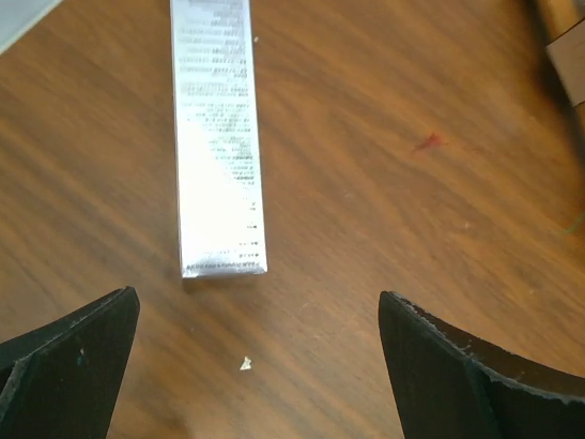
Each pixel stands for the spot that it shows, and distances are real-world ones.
**Question:** Say how far point (259,209) is from point (343,262).
**Answer:** 7.4 cm

**Question:** How far into the scene is point (155,423), counting from the camera?
**Answer:** 21.9 cm

**Question:** Can you tell how far point (259,209) is from the camera?
**Answer:** 21.6 cm

**Question:** Give the depth of point (363,79) relative to the camera.
**Answer:** 28.8 cm

**Question:** Camera-to-point (343,262) range?
**Answer:** 26.1 cm

**Question:** Point (329,111) and point (85,140): which of them is farther from the lens?
**Answer:** Point (329,111)

**Question:** Along the viewing direction, how far away is point (303,263)?
**Answer:** 25.5 cm

